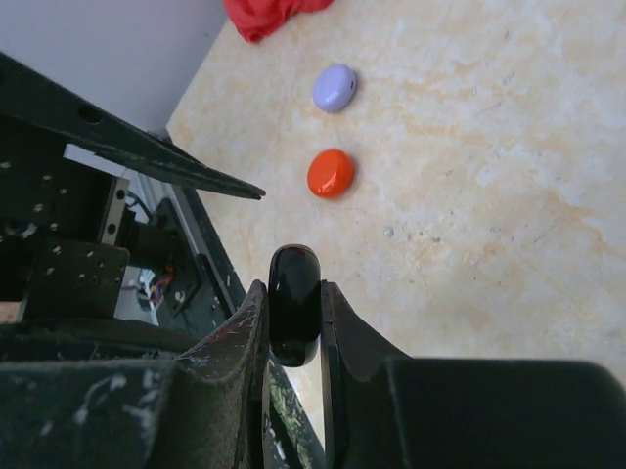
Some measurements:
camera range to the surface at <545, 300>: 23.4 centimetres
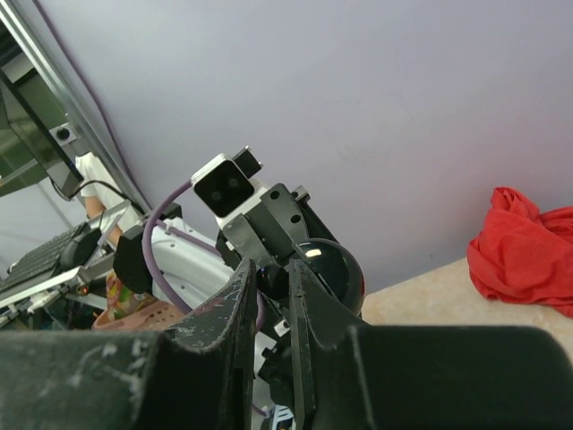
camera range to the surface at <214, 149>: 71.2 centimetres
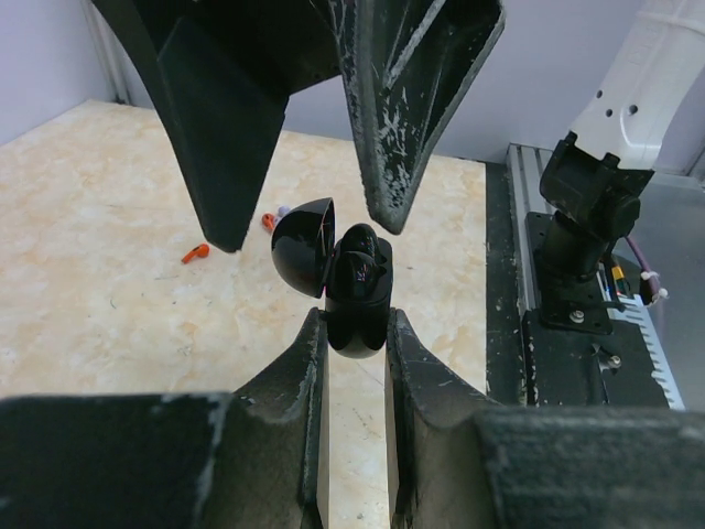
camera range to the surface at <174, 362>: 37.2 centimetres
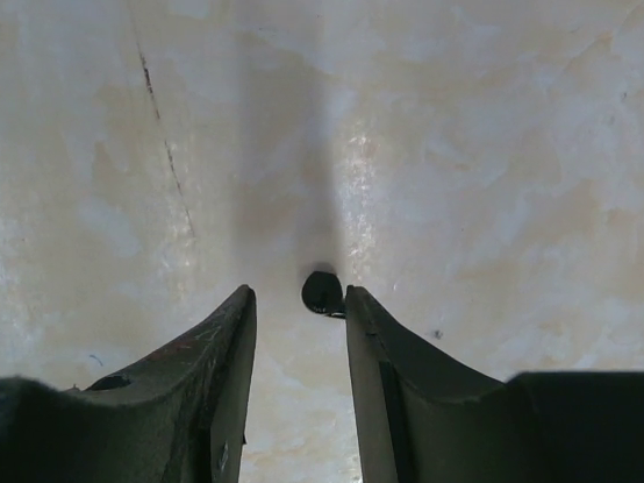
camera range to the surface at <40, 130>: 14.9 centimetres
